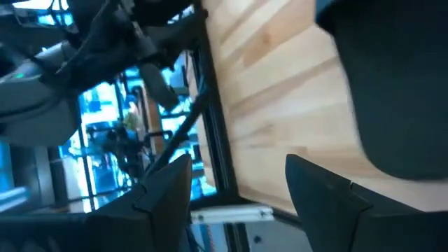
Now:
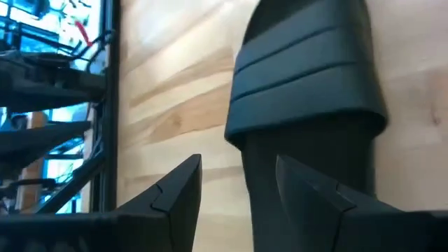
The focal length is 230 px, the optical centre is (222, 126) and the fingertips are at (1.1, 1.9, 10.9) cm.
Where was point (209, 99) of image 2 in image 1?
[292, 7]
